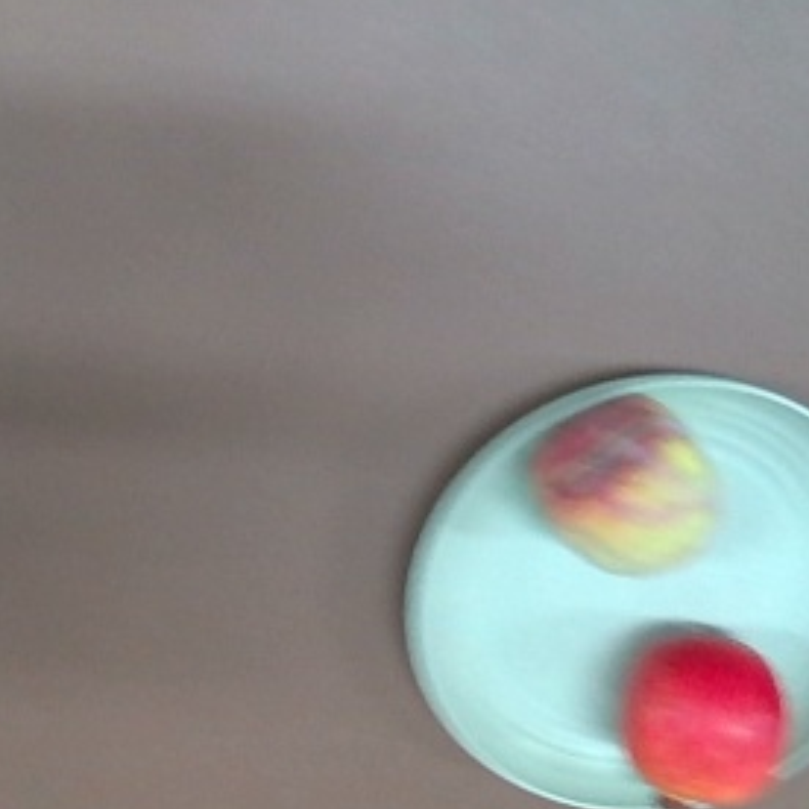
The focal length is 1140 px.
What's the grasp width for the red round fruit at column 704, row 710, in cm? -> 6.8
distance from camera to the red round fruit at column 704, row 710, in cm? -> 49.7
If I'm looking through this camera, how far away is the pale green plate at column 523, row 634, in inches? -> 22.0
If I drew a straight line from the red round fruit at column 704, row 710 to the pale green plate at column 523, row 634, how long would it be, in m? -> 0.095
